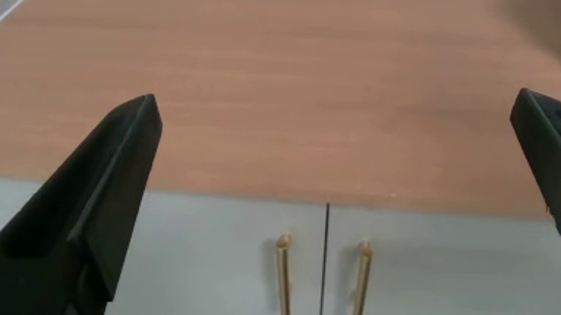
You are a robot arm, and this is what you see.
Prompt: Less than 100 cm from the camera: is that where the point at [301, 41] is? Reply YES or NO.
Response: YES

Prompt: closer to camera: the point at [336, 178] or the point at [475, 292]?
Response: The point at [336, 178]

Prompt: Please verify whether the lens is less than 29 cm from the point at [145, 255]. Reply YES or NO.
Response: NO

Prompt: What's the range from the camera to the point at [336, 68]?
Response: 49.9 cm

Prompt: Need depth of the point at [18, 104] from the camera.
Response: 47.7 cm

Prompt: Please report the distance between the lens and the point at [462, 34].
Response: 54.1 cm

